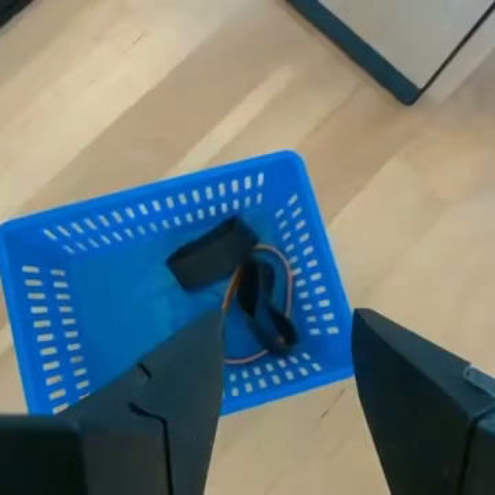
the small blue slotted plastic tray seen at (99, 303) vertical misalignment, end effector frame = Down: 0.061m
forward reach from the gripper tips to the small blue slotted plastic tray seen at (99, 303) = 0.136m
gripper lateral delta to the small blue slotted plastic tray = Left: 0.096m
